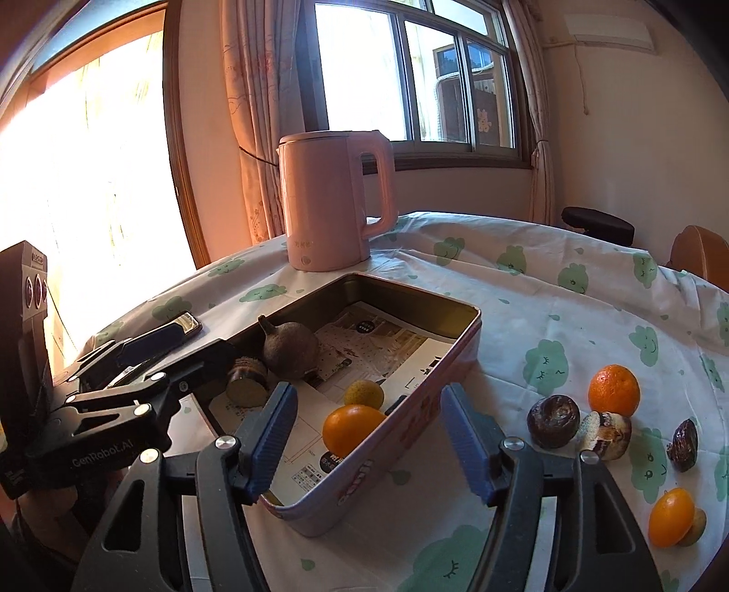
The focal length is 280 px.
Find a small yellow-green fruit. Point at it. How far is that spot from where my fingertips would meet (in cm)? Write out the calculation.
Where the fingertips would meet: at (369, 390), depth ≈ 12.9 cm
Small yellow-green fruit: at (363, 394), depth ≈ 17.9 cm
Forward = object depth - fingertip depth = 17.9 - 12.9 = 5.0 cm
Right of the fingertips ≈ -0.4 cm
Down from the fingertips ≈ 1.6 cm
Total distance = sqrt(forward^2 + right^2 + down^2) = sqrt(5.0^2 + (-0.4)^2 + 1.6^2) = 5.3 cm
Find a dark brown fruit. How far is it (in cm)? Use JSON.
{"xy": [553, 420], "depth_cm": 13.8}
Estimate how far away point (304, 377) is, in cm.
22.9
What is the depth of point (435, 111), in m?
1.30
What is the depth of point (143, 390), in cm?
8.6
